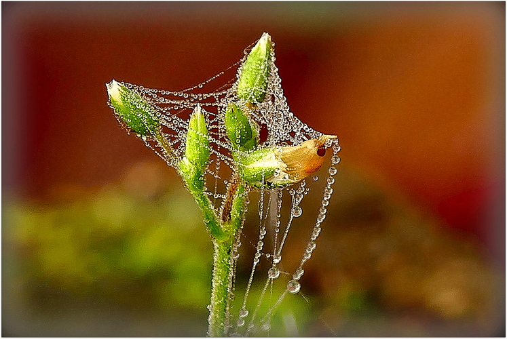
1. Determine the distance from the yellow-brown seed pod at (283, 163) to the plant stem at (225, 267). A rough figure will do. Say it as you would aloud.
one centimetre
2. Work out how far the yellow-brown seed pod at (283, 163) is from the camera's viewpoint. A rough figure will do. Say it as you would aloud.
five centimetres
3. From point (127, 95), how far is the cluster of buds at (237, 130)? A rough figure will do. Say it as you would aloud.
one centimetre
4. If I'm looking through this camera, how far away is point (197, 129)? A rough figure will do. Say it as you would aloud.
six centimetres
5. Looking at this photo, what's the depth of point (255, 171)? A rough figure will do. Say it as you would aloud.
six centimetres
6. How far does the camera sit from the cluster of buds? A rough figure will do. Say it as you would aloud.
six centimetres
